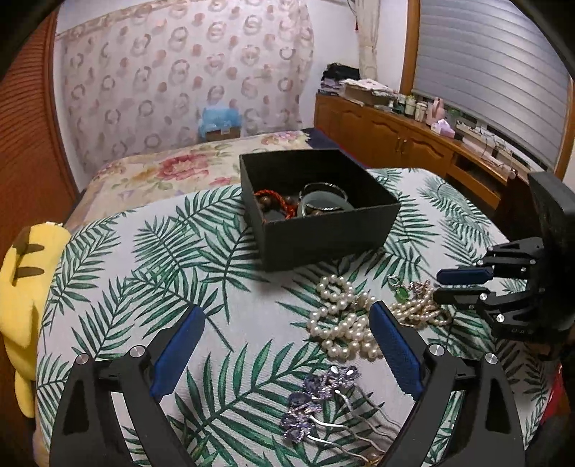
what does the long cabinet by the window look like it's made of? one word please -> wood
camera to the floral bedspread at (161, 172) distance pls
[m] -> 0.923 metres
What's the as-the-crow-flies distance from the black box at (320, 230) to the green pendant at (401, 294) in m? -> 0.097 metres
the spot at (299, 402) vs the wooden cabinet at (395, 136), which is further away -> the wooden cabinet
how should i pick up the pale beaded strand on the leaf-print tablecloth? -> gently, without tugging or snagging it
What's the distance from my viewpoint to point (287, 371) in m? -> 0.131 metres
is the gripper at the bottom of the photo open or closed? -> it's open, with a gap between its two black fingers.
